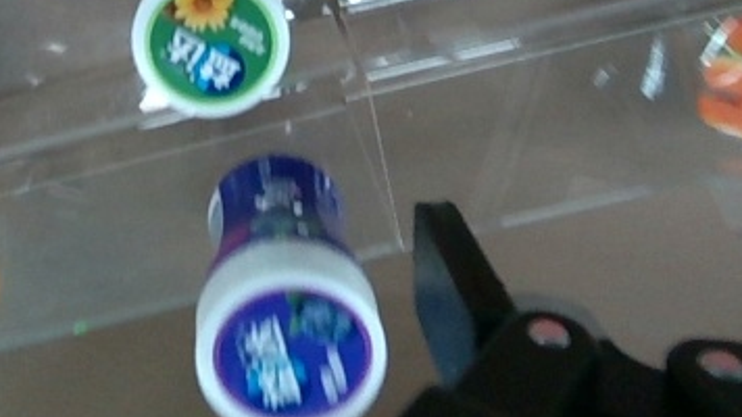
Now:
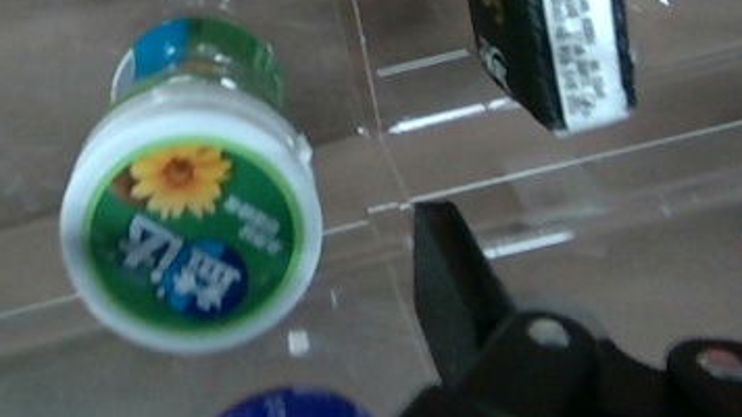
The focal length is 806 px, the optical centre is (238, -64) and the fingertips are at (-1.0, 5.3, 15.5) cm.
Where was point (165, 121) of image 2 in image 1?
out of view
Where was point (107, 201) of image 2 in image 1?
[160, 20]
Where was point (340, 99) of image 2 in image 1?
out of view
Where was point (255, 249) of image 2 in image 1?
[249, 51]
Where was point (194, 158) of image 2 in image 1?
out of view
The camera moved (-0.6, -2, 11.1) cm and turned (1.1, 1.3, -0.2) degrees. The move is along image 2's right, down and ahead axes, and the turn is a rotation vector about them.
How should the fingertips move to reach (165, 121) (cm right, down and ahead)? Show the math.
Same point in image 1: out of view, so can't triangulate
Depth ~ 16.1 cm
Right of the camera = (x - centre x) * depth / focal length = (165 - 238) * 16.1 / 806 = -1.5 cm
Down from the camera = (y - centre y) * depth / focal length = (121 - (-64)) * 16.1 / 806 = 3.7 cm
From the fingertips = (right, down, depth) - fingertips = (-1.5, 3.7, 16.1) - (-1.0, 5.3, 15.5) = (-0.5, -1.6, 0.6) cm
Between the fingers? maybe
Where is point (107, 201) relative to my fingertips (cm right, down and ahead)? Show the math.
Same point in image 1: (160, 20)
Lens distortion: small
Without the rotation = (160, 20) rotated by (-1.1, -1.3, 0.2) degrees = (141, 36)
Disparity in y = 36 - 201 = -165 px
Pixels from centre = 36 - (-64) = 100 px
Depth = (focal length * move down - pixels from centre * move ahead) / disparity = (806 * (-2) - 100 * 11.1) / (-165) = (-1612 - 1110) / (-165) = -2722 / (-165) = 16.5 cm
Right of the camera = (x - centre x) * depth / focal length = (107 - 238) * 16.5 / 806 = -2.7 cm
Down from the camera = (y - centre y) * depth / focal length = (201 - (-64)) * 16.5 / 806 = 5.4 cm
From the fingertips = (right, down, depth) - fingertips = (-2.7, 5.4, 16.5) - (-1.0, 5.3, 15.5) = (-1.7, 0.1, 1.0) cm
Between the fingers? maybe
